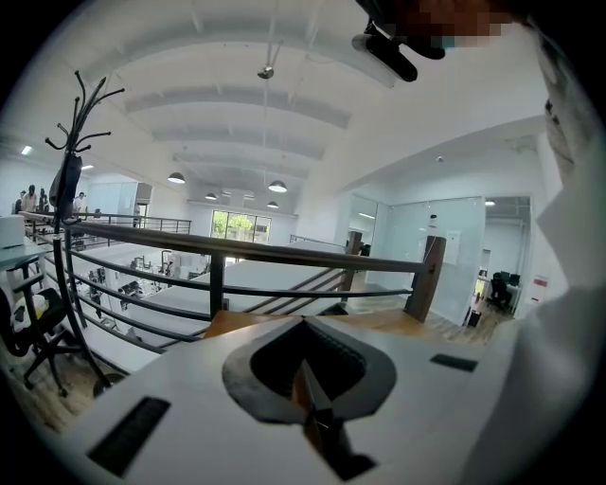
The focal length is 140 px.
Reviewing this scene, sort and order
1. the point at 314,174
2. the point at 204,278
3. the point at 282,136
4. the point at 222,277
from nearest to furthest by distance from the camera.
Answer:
the point at 222,277, the point at 204,278, the point at 282,136, the point at 314,174

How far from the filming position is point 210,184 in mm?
5667

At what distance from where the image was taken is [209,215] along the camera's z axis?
5.86 meters

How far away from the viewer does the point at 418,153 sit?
1.17 metres

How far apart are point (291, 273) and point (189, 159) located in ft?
18.74

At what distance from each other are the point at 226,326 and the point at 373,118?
3.18m

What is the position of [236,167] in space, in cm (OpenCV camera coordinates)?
(-252.7, -288.5, 468.7)

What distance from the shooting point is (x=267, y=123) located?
301.8 centimetres

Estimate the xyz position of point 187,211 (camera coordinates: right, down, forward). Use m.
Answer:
(-5.531, -1.544, 5.597)

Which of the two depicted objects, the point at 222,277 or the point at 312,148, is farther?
the point at 312,148

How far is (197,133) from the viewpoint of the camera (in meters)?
3.14

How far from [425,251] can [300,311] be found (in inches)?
85.00

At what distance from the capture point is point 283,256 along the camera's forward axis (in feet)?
2.11

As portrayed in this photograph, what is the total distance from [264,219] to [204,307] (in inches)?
190.10

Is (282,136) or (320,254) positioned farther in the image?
(282,136)

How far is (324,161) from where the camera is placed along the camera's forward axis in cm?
396.7

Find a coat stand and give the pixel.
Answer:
(71, 190)

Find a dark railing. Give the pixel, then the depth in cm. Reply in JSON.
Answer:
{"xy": [238, 247], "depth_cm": 58.3}

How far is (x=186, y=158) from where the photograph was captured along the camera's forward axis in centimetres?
396.1
